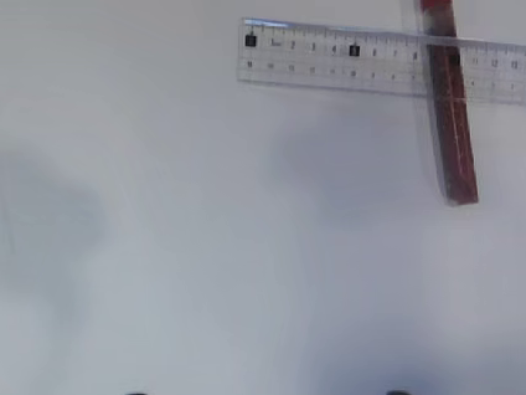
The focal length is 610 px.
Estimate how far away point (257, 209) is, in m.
0.30
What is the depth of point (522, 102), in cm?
30.9
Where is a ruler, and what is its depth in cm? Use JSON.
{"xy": [282, 52], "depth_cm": 29.8}
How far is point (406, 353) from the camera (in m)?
0.32
